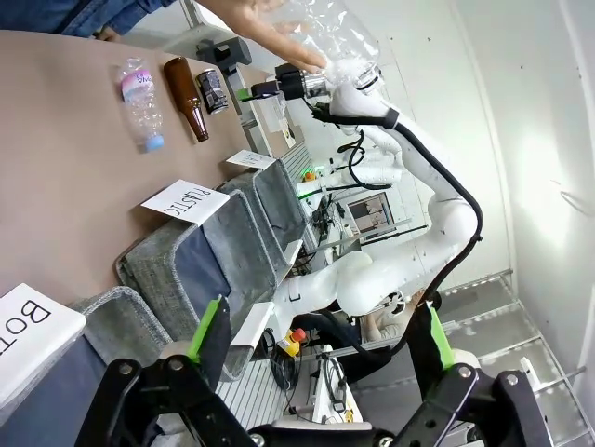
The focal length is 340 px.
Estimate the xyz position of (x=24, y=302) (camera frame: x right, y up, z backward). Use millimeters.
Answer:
(-254, -69, -235)

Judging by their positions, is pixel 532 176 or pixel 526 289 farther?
pixel 526 289

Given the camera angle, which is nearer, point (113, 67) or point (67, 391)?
point (67, 391)

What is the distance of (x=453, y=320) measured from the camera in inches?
130.23

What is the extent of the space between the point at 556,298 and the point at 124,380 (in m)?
3.22

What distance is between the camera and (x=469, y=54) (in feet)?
7.95

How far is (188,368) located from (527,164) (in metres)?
3.01

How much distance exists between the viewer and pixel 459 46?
2.41 meters

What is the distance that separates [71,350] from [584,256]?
2745 mm

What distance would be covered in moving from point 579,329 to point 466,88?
7.436 feet

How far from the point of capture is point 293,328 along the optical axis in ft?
3.81

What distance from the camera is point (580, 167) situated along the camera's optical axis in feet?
5.30

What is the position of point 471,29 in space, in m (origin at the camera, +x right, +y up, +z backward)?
(1.537, 1.751, -2.324)

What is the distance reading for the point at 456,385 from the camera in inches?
3.56

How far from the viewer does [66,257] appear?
332mm

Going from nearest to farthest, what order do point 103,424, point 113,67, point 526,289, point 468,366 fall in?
point 103,424
point 468,366
point 113,67
point 526,289

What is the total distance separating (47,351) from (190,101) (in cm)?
57.7

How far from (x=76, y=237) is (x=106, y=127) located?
19.2cm

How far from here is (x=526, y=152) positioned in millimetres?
2274

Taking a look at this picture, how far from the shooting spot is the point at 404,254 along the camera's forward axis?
0.84 meters

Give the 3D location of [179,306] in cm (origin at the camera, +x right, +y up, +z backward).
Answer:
(-14.5, -9.7, -39.3)

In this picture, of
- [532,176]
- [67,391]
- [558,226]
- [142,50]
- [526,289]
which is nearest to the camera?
[67,391]

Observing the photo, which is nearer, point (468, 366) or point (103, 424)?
point (103, 424)
